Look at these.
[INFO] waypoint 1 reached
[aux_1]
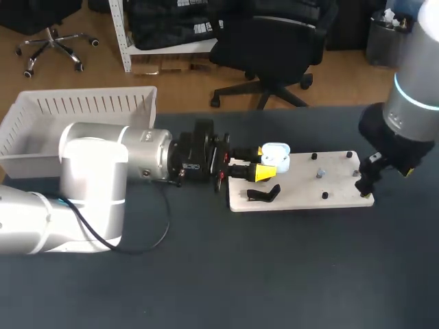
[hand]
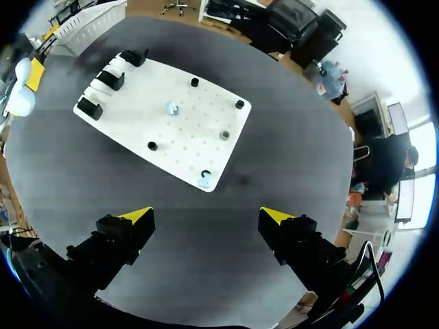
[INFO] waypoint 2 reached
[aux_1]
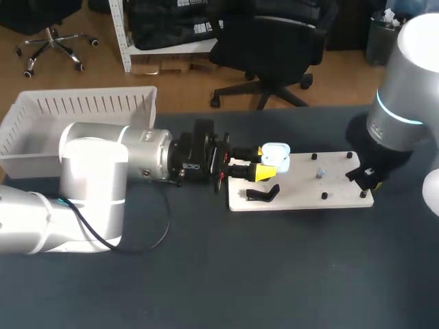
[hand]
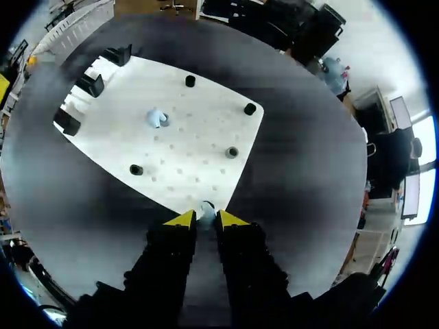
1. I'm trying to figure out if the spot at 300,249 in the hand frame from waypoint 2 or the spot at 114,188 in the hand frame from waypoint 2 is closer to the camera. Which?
spot at 114,188 in the hand frame from waypoint 2
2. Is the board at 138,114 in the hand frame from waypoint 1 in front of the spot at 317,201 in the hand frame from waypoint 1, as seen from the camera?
yes
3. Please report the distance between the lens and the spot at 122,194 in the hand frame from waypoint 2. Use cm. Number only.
13.7
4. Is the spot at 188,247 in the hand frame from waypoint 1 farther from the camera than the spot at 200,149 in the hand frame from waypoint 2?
yes
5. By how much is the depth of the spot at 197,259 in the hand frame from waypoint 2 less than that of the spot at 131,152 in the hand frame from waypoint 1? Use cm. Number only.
4.8
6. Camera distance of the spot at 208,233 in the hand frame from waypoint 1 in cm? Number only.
19.0
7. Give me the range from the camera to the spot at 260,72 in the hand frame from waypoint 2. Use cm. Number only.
19.6
